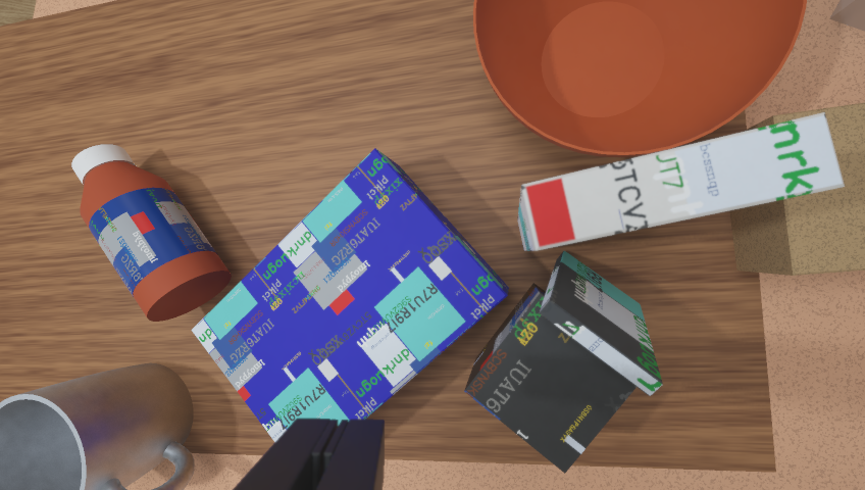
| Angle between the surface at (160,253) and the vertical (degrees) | 55 |
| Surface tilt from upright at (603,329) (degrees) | 17 |
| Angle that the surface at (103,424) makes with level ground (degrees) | 89 |
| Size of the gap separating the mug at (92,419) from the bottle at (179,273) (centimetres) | 4 |
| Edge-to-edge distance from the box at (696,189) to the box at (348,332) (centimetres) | 2 |
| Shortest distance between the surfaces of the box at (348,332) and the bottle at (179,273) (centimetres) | 2 |
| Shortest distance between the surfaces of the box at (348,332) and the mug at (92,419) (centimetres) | 6 |
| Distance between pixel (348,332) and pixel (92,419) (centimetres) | 14 |
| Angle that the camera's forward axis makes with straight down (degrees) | 11 |
